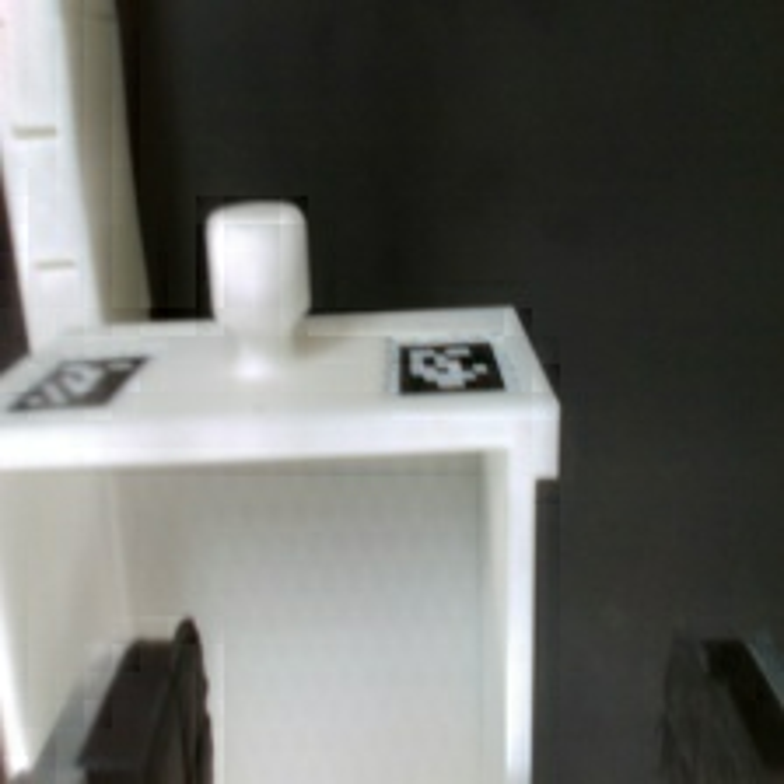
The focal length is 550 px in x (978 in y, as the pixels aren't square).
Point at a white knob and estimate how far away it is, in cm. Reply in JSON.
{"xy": [260, 281], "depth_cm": 10.6}
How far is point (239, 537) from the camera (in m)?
0.15
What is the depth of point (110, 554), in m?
0.15
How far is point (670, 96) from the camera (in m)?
0.17
